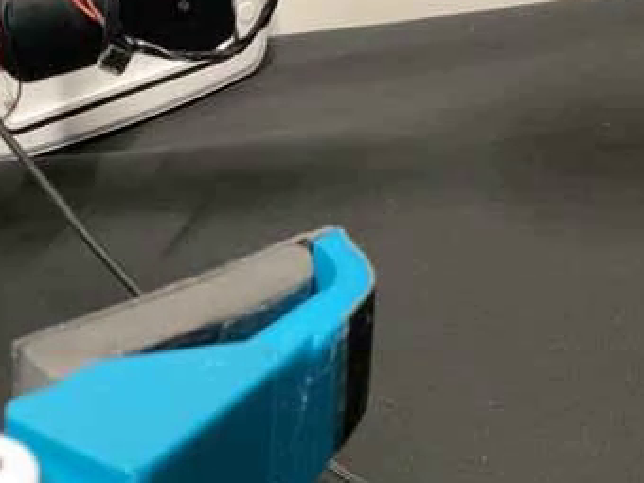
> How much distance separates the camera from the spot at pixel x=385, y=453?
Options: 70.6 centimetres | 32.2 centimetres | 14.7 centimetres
32.2 centimetres
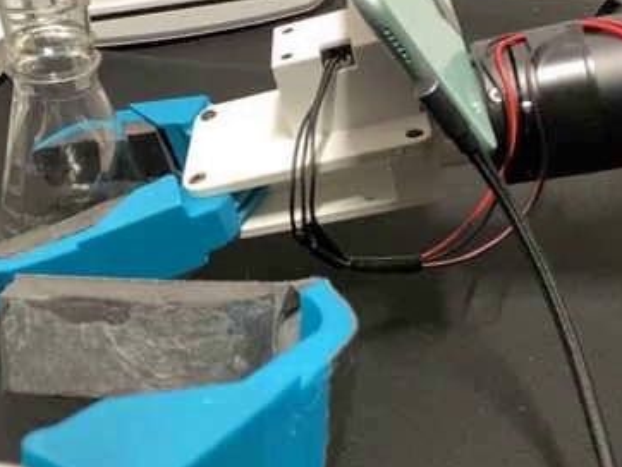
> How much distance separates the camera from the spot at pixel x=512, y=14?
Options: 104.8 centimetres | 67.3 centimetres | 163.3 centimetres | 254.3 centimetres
67.3 centimetres
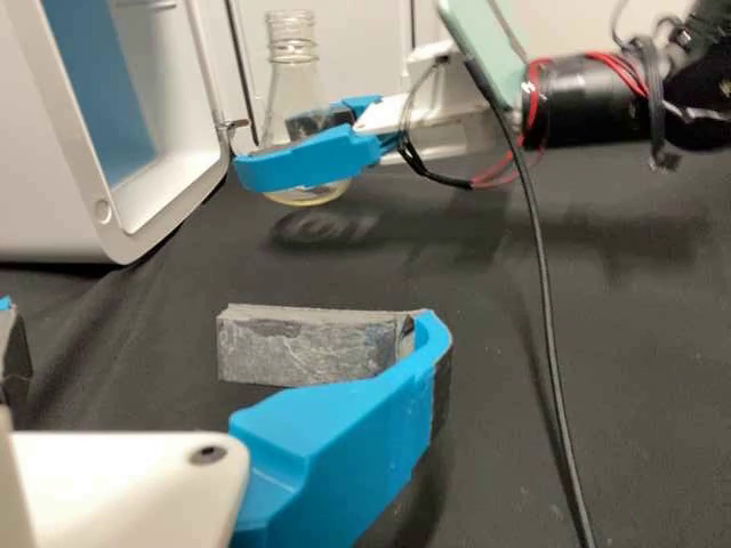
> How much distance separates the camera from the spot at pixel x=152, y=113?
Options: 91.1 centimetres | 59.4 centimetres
59.4 centimetres
